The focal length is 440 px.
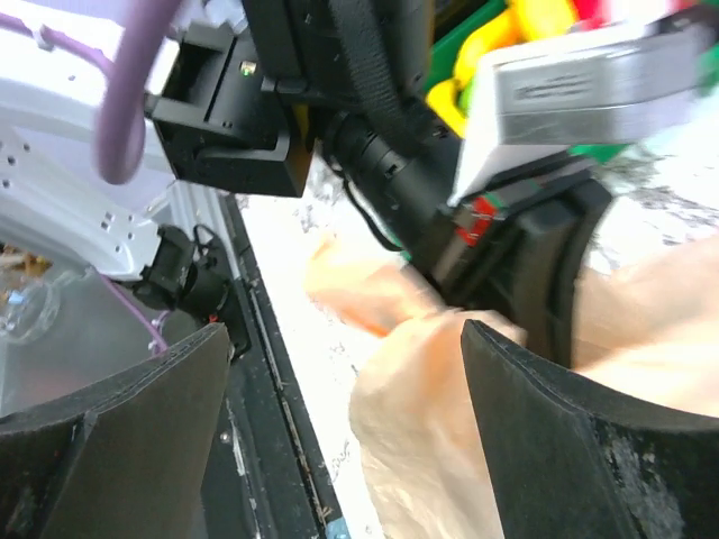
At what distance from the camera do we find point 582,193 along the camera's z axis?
0.166 m

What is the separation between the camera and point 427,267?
19.0 centimetres

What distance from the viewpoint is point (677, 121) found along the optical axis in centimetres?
11.6

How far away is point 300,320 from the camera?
52.3cm

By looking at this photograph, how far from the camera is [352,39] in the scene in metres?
0.152

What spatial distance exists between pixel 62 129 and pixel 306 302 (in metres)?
0.328

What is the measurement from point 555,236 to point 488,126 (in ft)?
0.152

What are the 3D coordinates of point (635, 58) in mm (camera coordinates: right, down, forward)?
(65, -51, 103)

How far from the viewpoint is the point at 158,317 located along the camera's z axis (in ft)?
2.094

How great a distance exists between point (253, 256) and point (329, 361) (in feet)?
0.687

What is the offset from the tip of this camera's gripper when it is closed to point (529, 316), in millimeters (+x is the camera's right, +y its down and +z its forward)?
(73, -2, 28)

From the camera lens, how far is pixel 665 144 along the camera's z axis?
411 millimetres

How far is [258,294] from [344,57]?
0.444m

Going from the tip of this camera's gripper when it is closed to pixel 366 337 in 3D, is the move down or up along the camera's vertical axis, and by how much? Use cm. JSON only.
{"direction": "down", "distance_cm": 5.1}

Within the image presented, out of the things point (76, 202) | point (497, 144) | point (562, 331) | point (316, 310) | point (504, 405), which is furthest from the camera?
point (316, 310)

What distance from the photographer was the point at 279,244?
593mm

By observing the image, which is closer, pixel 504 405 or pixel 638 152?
pixel 504 405

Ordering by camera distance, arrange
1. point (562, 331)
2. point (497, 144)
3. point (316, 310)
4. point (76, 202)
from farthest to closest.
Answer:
point (316, 310) > point (76, 202) > point (562, 331) > point (497, 144)

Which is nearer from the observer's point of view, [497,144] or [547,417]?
[547,417]

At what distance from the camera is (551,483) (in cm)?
7.7

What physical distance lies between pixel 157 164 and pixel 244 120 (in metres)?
0.067

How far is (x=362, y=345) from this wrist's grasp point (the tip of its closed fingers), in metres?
0.329

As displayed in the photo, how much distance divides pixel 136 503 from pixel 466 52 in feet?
1.734

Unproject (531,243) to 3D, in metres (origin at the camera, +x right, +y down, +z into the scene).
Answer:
(0.059, -0.010, 0.152)

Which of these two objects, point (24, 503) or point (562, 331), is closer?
point (24, 503)

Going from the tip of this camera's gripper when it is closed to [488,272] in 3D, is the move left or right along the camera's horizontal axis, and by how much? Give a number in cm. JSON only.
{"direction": "right", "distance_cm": 5.6}

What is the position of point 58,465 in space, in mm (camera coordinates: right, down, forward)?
(-44, 28, 64)
